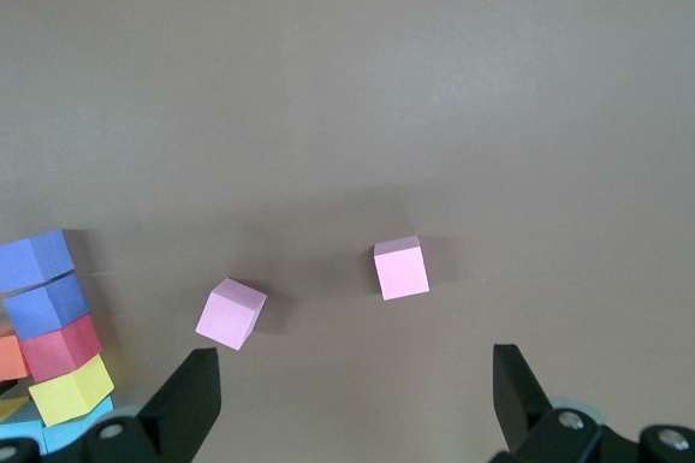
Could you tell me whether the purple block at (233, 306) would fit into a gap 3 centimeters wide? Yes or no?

no

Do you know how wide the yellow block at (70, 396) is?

approximately 5.9 centimeters

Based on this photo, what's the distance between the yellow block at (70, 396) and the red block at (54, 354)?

approximately 6.0 centimeters

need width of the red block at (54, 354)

approximately 5.7 centimeters

